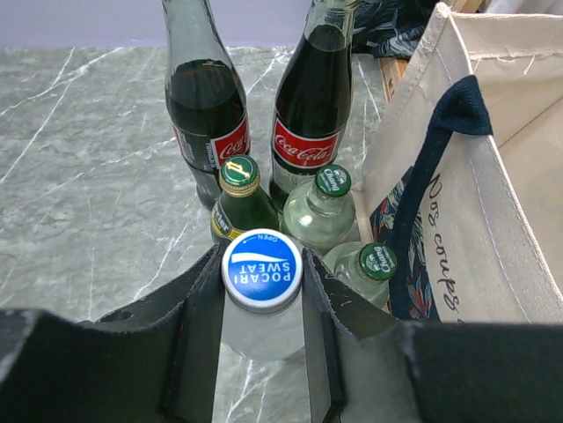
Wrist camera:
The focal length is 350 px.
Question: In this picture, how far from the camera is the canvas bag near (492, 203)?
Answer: 17cm

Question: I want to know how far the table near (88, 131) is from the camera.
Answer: 45cm

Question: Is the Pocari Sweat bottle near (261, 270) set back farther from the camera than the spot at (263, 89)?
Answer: Nope

